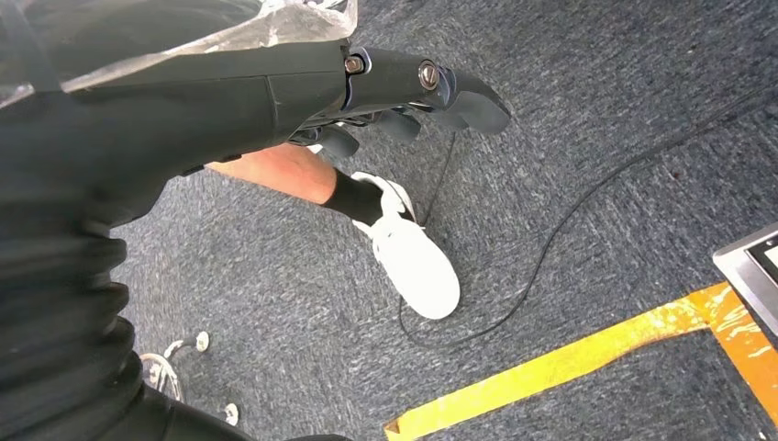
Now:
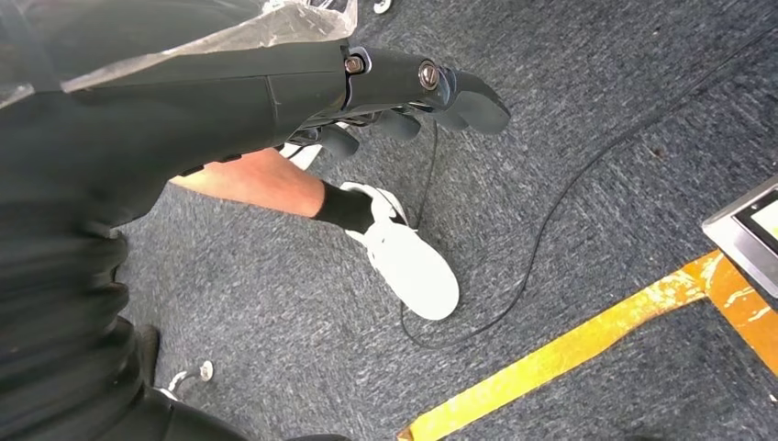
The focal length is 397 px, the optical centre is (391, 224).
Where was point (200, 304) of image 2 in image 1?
[201, 275]
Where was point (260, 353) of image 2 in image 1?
[256, 330]
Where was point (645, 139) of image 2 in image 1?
[665, 160]
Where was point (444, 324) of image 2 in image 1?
[441, 324]
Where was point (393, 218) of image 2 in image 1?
[401, 213]
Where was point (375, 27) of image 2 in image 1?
[402, 13]
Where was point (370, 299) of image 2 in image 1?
[370, 290]
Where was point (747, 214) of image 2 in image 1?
[760, 249]
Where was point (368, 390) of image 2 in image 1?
[359, 380]
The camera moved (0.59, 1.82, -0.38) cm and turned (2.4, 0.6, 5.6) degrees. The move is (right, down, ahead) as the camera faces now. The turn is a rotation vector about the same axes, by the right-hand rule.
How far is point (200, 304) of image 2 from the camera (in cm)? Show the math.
In image 1: (201, 275)
Lens distortion: small
Corrected for the turn = (201, 275) rotated by (-2.4, -0.6, -5.6) degrees = (201, 311)
Disparity in y = 311 - 304 = 7 px, too small to triangulate
Depth ≈ 106.3 cm
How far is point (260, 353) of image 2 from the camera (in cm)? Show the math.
In image 1: (256, 330)
Lens distortion: small
Corrected for the turn = (256, 330) rotated by (-2.4, -0.6, -5.6) degrees = (262, 362)
Disparity in y = 362 - 353 = 9 px, too small to triangulate
Depth ≈ 89.6 cm
